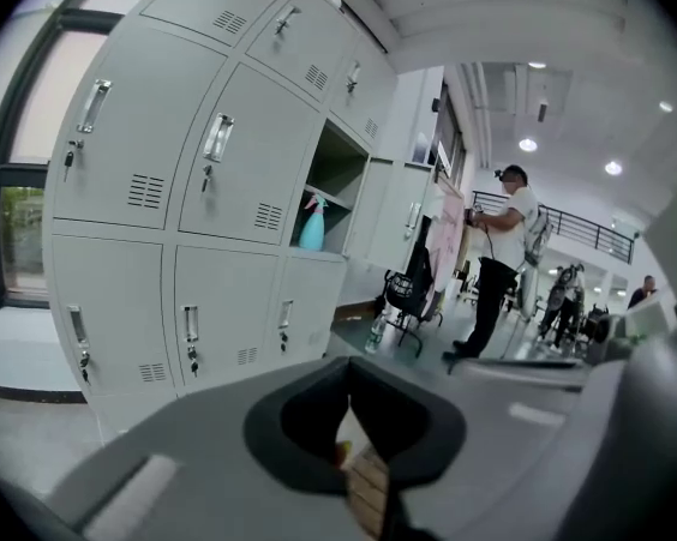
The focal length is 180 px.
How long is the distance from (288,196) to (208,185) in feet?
0.68

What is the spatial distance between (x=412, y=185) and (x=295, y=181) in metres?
0.42

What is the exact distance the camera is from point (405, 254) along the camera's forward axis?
0.63 metres

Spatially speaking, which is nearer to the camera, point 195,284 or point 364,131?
point 195,284

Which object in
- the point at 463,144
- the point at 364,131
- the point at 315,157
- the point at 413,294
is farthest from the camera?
the point at 463,144

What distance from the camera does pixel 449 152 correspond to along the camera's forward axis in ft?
10.02

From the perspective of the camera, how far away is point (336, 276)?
72.5cm

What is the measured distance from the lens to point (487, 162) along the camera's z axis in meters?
3.60

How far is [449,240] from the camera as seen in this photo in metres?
1.27

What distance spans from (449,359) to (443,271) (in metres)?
0.72

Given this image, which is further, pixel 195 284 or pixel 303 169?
pixel 303 169

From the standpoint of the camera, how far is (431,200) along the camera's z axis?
3.596ft

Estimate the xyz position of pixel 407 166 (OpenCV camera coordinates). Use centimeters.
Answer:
(25.8, -39.3, 59.8)

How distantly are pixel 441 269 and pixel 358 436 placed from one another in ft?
4.07

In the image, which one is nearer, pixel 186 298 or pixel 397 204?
pixel 186 298

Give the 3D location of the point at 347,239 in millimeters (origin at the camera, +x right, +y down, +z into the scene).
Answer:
(35, -122, 697)

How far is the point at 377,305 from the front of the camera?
204.9 centimetres

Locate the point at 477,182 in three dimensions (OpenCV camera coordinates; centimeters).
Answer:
(364.7, -231.2, 378.1)

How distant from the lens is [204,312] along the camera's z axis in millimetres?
397

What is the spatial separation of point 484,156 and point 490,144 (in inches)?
14.79

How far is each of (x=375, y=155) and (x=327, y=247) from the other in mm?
445

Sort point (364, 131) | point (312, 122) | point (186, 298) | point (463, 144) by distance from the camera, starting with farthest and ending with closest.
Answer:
point (463, 144)
point (364, 131)
point (312, 122)
point (186, 298)

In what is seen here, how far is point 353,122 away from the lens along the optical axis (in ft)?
1.71
